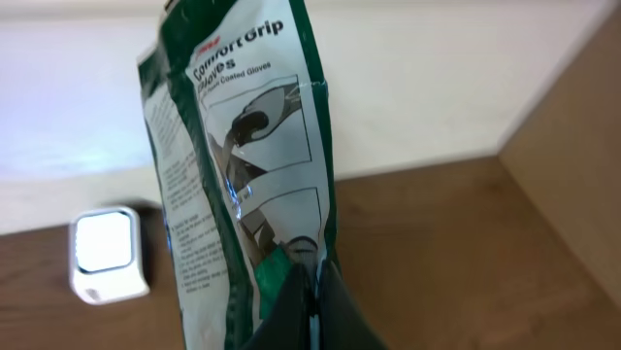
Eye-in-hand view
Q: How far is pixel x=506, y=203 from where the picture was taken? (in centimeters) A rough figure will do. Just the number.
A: 65
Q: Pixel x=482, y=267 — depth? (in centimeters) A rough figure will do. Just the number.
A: 56
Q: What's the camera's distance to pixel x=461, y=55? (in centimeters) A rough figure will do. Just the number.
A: 48
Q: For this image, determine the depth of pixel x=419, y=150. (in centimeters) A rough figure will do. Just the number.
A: 65
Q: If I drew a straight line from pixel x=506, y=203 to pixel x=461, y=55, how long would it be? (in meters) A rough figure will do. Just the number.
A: 0.34
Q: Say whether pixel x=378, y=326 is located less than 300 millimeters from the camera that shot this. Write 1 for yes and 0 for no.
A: 0
